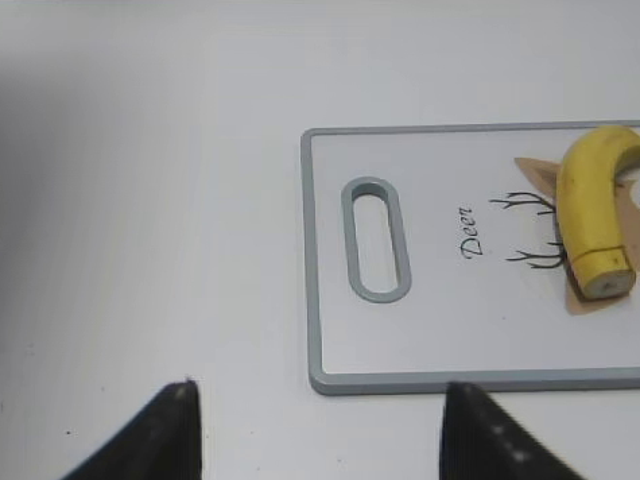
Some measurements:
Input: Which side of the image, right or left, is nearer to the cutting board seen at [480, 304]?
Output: right
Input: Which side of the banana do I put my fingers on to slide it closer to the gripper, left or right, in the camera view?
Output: right
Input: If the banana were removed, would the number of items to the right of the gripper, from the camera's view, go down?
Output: yes
